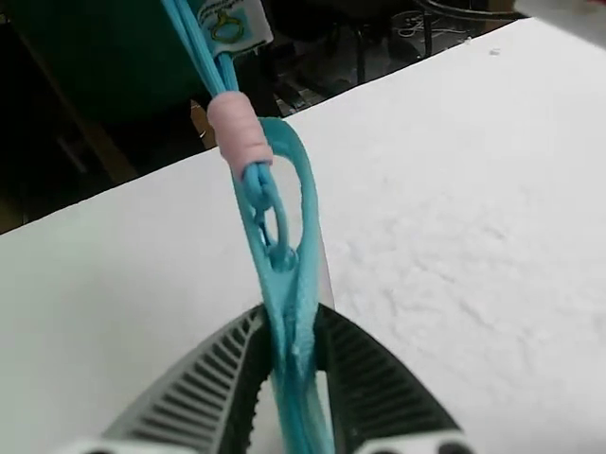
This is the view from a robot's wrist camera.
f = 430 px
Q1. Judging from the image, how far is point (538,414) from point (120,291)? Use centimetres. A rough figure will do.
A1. 36 centimetres

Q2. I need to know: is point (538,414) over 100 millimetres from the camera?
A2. Yep

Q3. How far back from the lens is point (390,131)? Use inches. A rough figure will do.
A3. 18 inches

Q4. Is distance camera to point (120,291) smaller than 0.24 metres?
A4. Nope

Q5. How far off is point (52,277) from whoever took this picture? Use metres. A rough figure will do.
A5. 0.45 metres

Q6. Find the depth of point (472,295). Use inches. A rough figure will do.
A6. 13 inches

